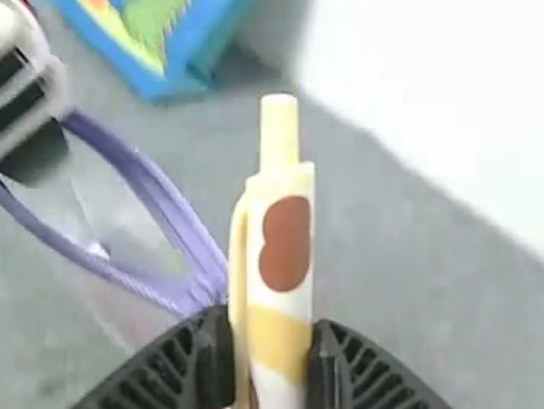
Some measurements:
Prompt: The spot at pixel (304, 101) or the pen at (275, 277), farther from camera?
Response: The spot at pixel (304, 101) is more distant.

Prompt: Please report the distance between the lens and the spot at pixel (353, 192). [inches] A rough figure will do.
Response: I'd say 22in.

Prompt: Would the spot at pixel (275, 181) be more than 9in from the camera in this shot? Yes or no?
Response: No

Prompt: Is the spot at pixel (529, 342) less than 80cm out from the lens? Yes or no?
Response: Yes

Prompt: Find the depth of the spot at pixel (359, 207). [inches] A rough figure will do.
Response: The spot at pixel (359, 207) sits about 22in away.

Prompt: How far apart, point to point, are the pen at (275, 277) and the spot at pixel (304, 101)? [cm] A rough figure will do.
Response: 56cm or so.

